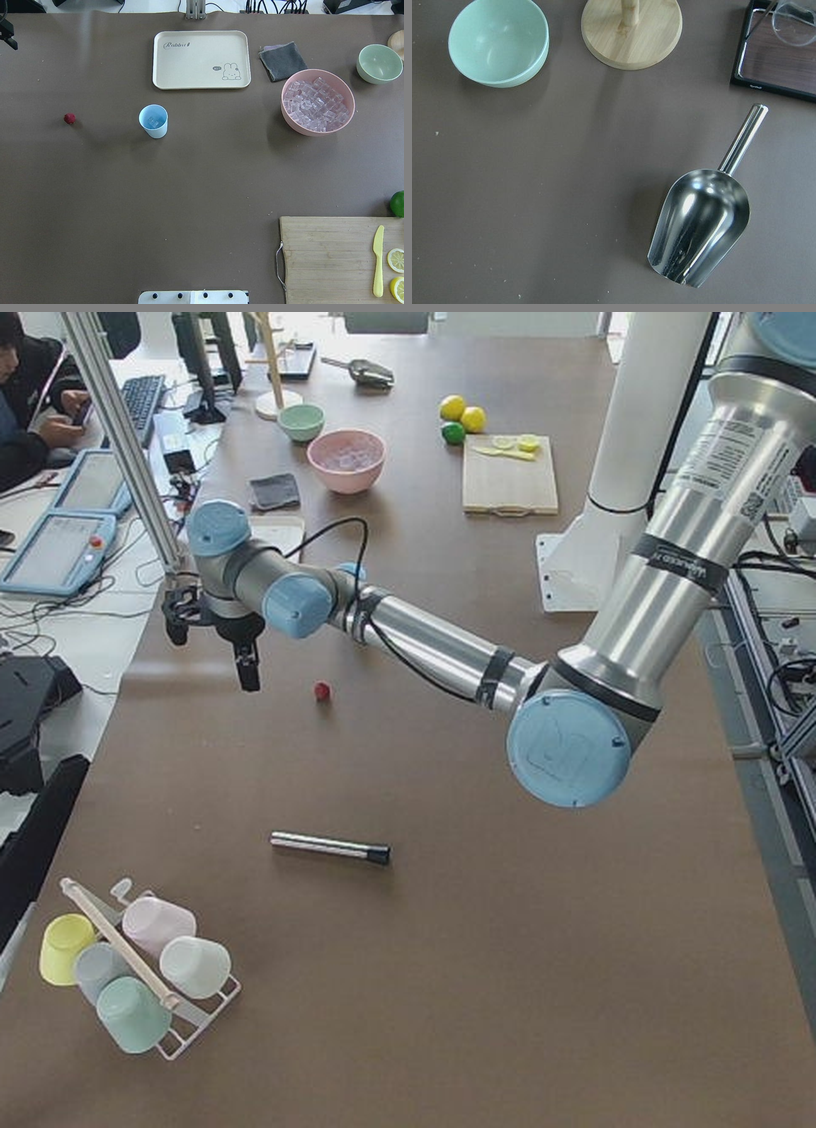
(1) So how far away from us is the spot at column 772, row 44 in this picture? [inches] Tell me briefly.
Solution: Roughly 16.4 inches.
(2) Is the spot at column 520, row 33 nearer to the point the photo was taken from than the spot at column 644, row 251?
Solution: no
(3) what's the real distance the spot at column 668, row 247 to the steel scoop at column 699, row 224
[inches] Tell me briefly.
Solution: The distance is about 1.9 inches.
(4) Find the depth of the steel scoop at column 699, row 224. [inches] Tell me briefly.
Solution: About 14.1 inches from the camera.
(5) Give the depth of the spot at column 748, row 184 relative to the camera. [inches] Tell me briefly.
Solution: Its depth is about 15.0 inches.
(6) Compute the norm of the vector from the spot at column 532, row 204 to the spot at column 748, row 184. [inches] Tell me briefly.
Solution: Straight line: 11.3 inches.
(7) distance the spot at column 772, row 44 and the spot at column 520, row 33
[inches] Tell me briefly.
Solution: Approximately 14.4 inches.
(8) Measure the spot at column 462, row 22 to the spot at column 644, row 251, straight line. [inches] Tell me briefly.
Solution: 15.4 inches or so.
